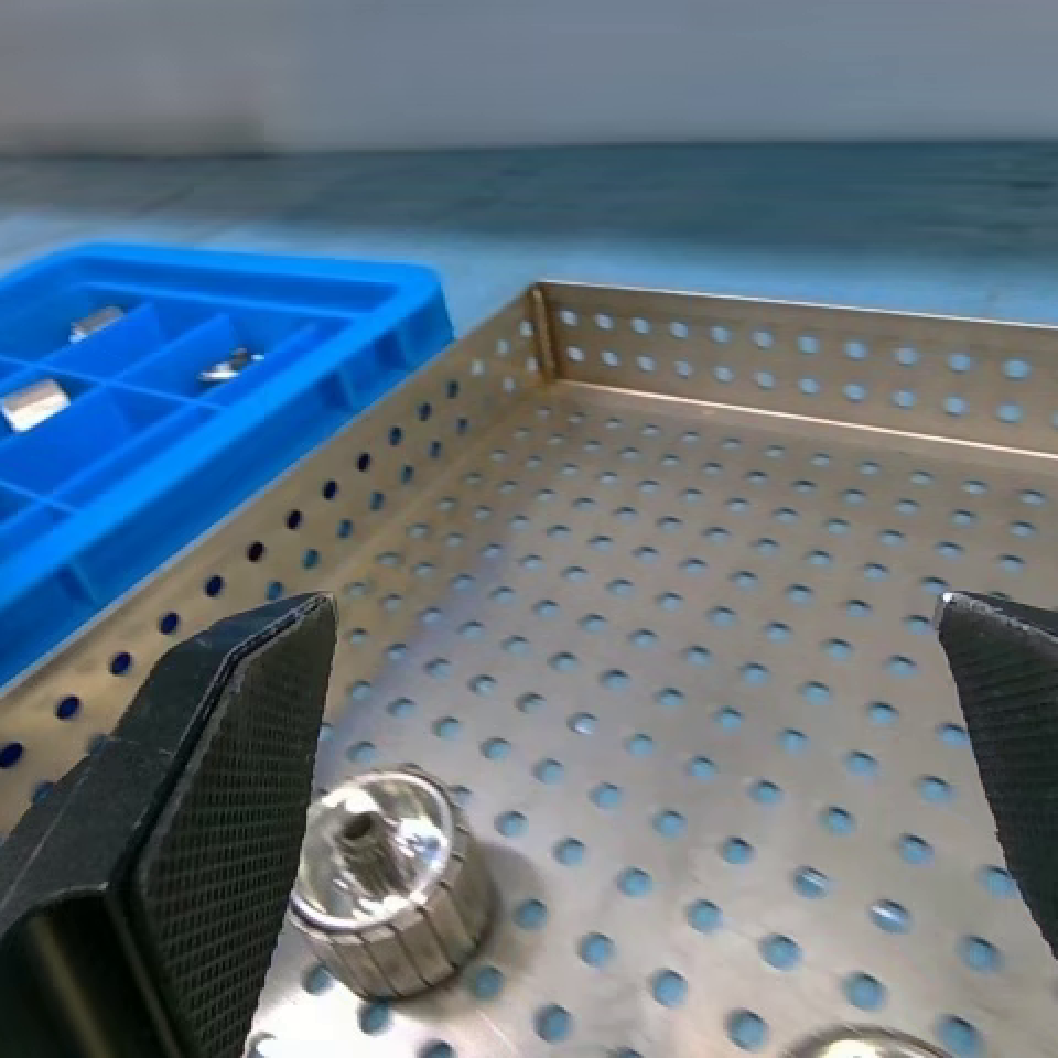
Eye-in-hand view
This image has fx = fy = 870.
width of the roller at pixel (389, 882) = 3.4 cm
